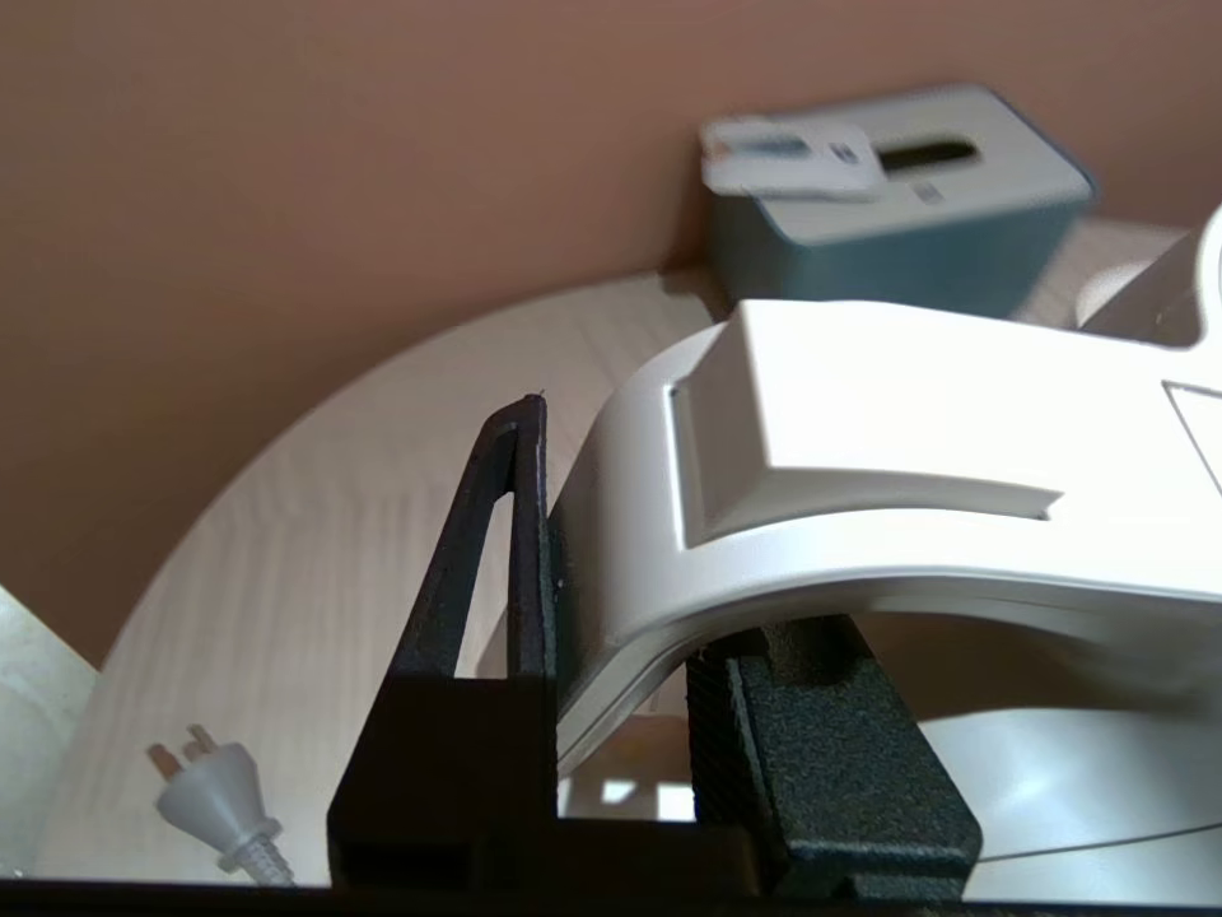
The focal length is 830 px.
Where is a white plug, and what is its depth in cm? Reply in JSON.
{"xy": [213, 795], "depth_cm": 32.8}
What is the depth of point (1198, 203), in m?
0.625
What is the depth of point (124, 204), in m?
0.413
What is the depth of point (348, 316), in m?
0.506
